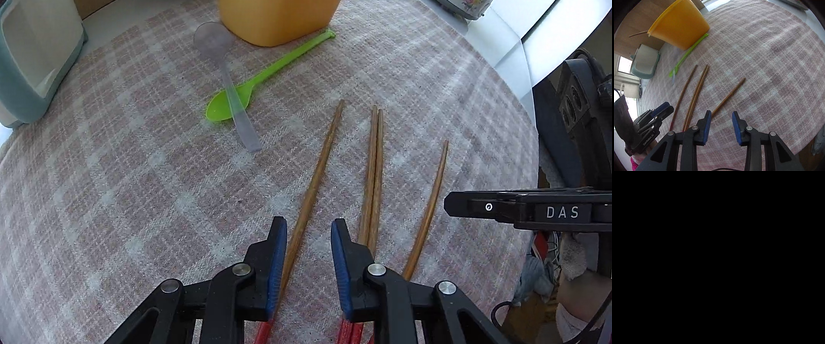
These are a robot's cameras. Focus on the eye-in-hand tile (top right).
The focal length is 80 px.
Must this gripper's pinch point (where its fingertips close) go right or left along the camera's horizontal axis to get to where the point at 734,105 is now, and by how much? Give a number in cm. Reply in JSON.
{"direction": "right", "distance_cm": 2.3}

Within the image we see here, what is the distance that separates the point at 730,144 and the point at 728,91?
104mm

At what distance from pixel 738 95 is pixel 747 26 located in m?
0.174

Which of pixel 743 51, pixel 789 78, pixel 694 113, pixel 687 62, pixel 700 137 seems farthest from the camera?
pixel 687 62

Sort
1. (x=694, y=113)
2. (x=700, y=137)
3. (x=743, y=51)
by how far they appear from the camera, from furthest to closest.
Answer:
(x=694, y=113) → (x=743, y=51) → (x=700, y=137)

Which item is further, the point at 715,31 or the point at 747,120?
the point at 715,31

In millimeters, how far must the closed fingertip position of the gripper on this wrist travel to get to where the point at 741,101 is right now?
41

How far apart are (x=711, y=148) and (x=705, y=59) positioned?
20.5cm

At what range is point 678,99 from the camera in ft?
0.659

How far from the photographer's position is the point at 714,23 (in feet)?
0.625

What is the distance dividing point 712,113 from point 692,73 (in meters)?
0.109

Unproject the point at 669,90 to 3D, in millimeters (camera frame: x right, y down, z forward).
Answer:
(-161, -4, 223)

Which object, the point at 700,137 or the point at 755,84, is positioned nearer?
the point at 700,137

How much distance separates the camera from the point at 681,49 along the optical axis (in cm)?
21.1

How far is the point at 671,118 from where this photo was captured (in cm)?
20.7

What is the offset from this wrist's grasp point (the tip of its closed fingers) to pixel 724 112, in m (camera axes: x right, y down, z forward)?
(0.007, 0.002, 0.017)

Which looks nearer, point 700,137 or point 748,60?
point 700,137

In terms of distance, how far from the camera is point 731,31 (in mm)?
164

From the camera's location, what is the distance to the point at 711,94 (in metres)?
0.162

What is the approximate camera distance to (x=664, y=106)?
0.156 meters

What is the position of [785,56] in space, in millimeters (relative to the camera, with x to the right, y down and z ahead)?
(126, -68, 110)

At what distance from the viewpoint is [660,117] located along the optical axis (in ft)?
0.436

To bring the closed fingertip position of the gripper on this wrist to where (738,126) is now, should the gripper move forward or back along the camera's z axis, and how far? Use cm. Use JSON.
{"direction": "back", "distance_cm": 4.8}

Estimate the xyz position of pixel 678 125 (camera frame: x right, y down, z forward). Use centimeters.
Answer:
(-11.9, 9.5, 19.3)

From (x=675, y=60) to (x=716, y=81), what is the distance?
7.40 inches

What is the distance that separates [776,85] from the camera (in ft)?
0.378

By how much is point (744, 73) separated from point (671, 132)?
0.468ft
